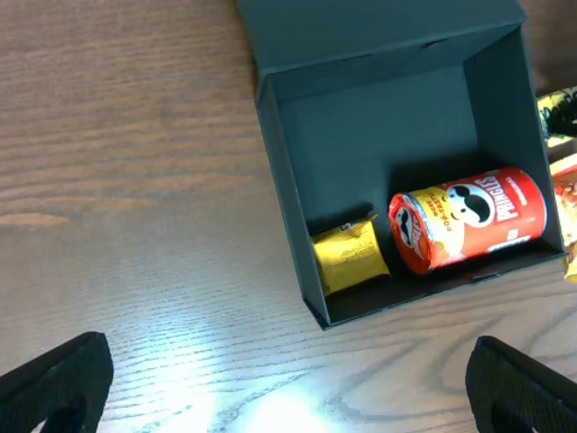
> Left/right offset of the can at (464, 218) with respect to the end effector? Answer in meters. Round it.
0.13 m right.
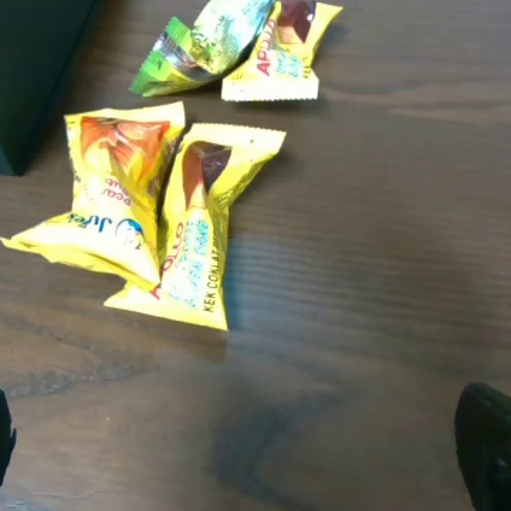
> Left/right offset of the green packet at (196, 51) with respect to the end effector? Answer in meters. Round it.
0.02 m left.
